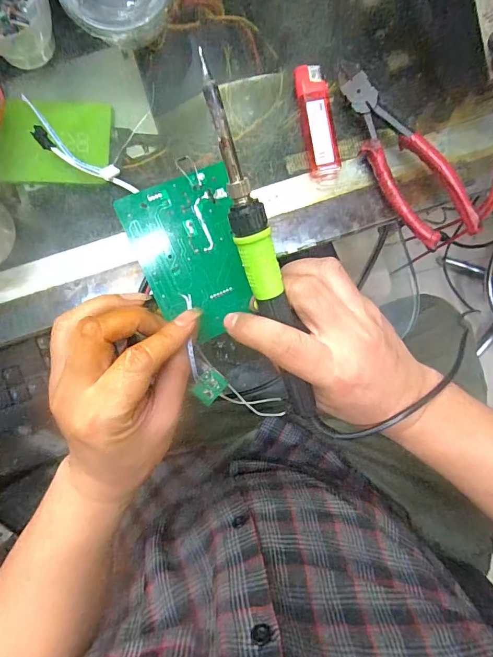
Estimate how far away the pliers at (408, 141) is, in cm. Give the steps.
Edge pixels: (345, 69), (467, 232)
Actual span across the line of sight ≈ 14.9 cm
Apparent span = √((467 − 345)² + (232 − 69)²) = 204 px
Focal length ≈ 400 px
Depth = focal length × actual span ÷ apparent span = 400 × 14.9 ÷ 204 = 29.2 cm
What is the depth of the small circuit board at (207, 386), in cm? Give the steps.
Edge pixels: (197, 398), (221, 374)
Actual span across the line of sight ≈ 2.5 cm
Apparent span = √((221 − 197)² + (398 − 374)²) = 34 px
Depth = focal length × actual span ÷ apparent span = 400 × 2.5 ÷ 34 = 29.4 cm
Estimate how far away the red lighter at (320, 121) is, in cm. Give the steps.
Edge pixels: (306, 65), (327, 177)
Actual span across the line of sight ≈ 8.5 cm
Apparent span = √((327 − 306)² + (177 − 65)²) = 114 px
Depth = focal length × actual span ÷ apparent span = 400 × 8.5 ÷ 114 = 29.8 cm
